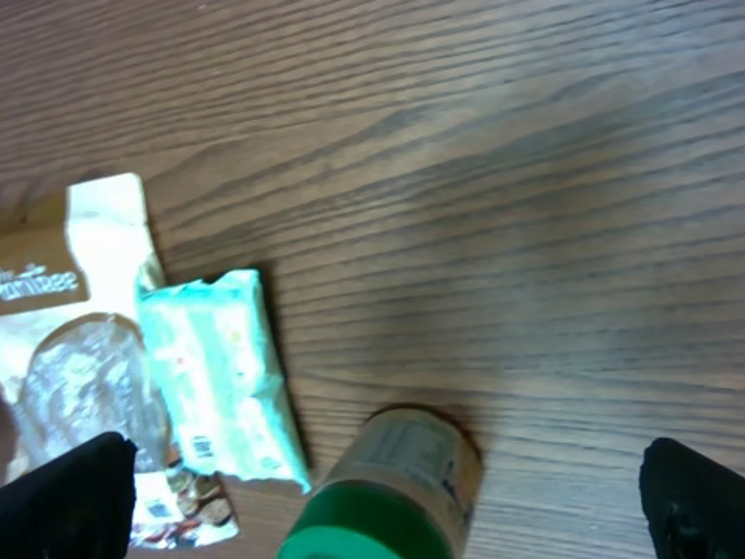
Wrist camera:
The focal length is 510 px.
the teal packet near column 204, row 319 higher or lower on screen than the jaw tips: higher
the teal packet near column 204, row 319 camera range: 0.24 meters
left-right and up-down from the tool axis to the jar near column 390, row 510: left: 0.00 meters, then down: 0.08 meters
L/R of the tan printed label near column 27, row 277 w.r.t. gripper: left
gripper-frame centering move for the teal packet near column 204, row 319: left: 0.10 meters, then down: 0.05 meters
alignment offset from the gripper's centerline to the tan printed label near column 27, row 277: left: 0.21 meters, then down: 0.04 meters
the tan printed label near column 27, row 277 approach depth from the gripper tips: 0.18 meters
